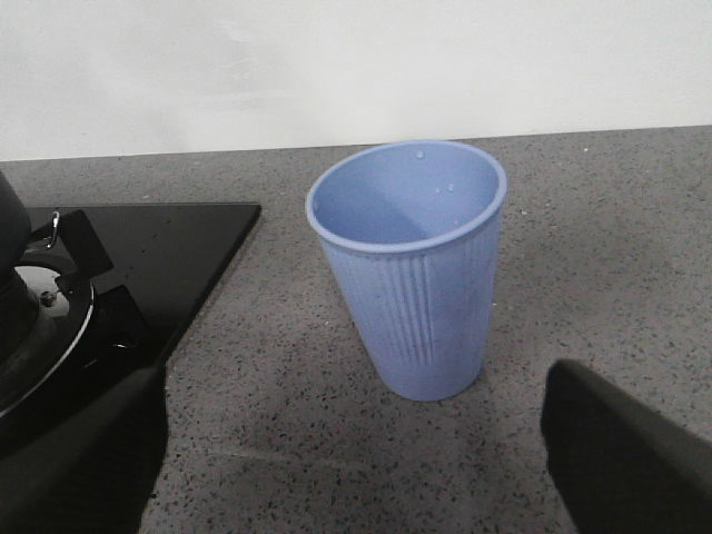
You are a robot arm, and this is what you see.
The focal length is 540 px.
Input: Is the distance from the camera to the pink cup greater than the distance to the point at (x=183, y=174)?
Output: can't see any pink cup
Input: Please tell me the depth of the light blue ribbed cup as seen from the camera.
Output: roughly 19.9 cm
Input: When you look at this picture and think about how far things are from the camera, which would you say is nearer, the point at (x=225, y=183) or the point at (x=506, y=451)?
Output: the point at (x=506, y=451)
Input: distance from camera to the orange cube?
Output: not visible
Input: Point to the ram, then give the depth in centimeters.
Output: no ram in this image
